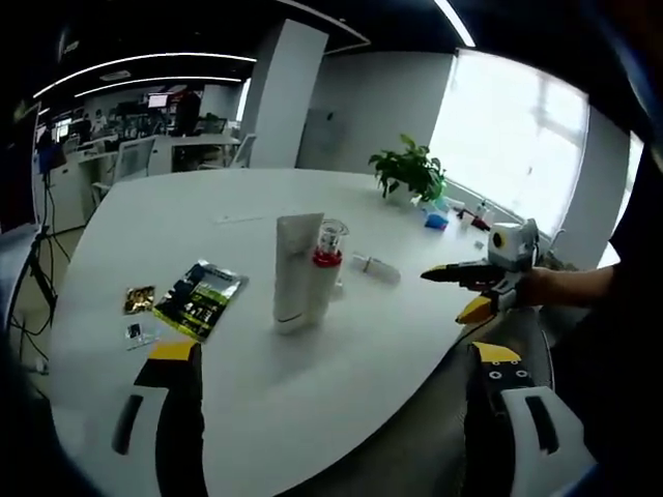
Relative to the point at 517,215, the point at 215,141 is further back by 0.3 m.
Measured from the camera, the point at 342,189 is 1.1 m away.
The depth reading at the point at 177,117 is 2.7 m.
